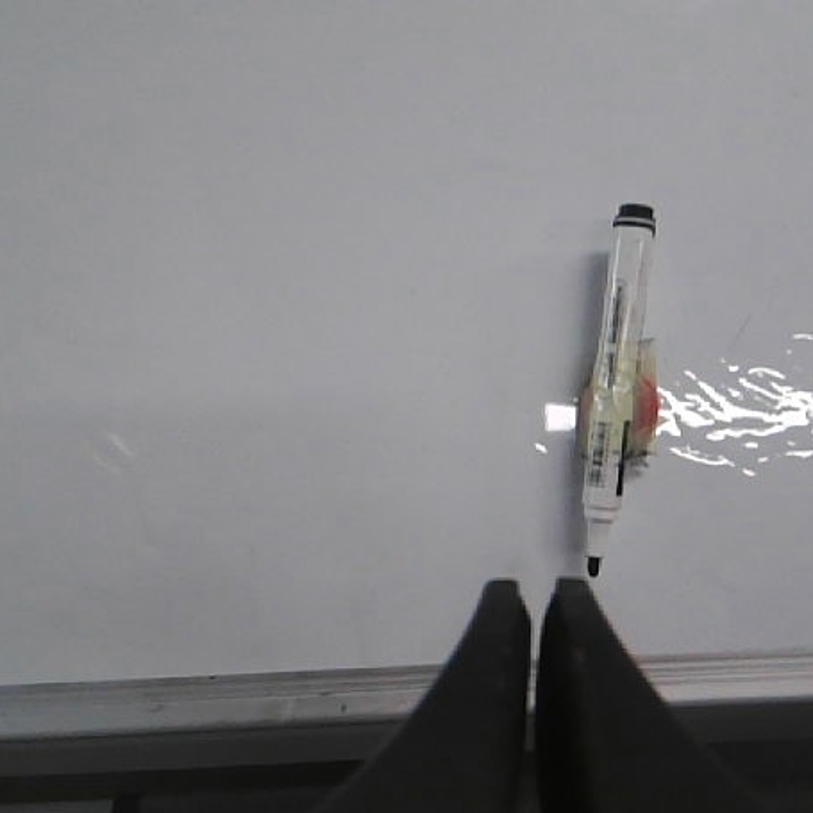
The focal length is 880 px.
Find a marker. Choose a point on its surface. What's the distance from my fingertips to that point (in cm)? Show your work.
Where the fingertips would meet: at (534, 643), depth ≈ 11.6 cm
Marker: at (629, 263), depth ≈ 31.7 cm
Forward = object depth - fingertip depth = 31.7 - 11.6 = 20.1 cm
Right of the fingertips ≈ 3.4 cm
Down from the fingertips ≈ -8.0 cm
Total distance = √(forward² + right² + down²) = √(20.1² + 3.4² + (-8.0)²) = 21.9 cm
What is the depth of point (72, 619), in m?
0.322
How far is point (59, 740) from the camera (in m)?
0.317
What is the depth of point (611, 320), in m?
0.317
